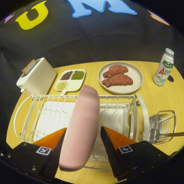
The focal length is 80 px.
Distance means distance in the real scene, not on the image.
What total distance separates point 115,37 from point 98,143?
1.794 feet

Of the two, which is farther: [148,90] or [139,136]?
[148,90]

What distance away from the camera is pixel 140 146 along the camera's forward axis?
0.202 feet

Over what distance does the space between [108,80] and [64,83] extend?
22.5cm

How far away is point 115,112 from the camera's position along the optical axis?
10.41 inches

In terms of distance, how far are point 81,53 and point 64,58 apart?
12.8cm

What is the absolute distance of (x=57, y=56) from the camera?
1.647 ft

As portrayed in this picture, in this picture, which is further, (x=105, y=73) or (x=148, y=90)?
(x=105, y=73)

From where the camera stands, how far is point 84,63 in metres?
0.51

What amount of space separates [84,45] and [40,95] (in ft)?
1.30

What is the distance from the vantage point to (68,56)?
50.6 centimetres

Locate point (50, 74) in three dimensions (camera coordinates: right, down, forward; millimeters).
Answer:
(-241, -118, 440)

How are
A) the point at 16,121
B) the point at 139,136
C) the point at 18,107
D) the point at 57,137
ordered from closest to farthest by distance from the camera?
the point at 57,137 < the point at 139,136 < the point at 16,121 < the point at 18,107

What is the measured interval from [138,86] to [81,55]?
401 mm

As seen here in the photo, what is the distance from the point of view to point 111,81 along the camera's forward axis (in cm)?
34.0

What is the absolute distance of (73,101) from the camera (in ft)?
1.10

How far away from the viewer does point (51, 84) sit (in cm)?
45.1

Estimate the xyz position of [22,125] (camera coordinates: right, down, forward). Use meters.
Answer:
(-0.389, 0.216, 0.317)

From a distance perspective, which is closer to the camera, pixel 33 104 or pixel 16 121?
pixel 33 104

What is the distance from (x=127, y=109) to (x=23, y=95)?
2.228 feet

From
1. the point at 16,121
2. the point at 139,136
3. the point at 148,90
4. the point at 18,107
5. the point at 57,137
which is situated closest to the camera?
the point at 57,137

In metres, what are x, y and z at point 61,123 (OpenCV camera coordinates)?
(-0.112, 0.138, 0.280)

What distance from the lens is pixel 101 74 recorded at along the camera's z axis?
0.39 meters
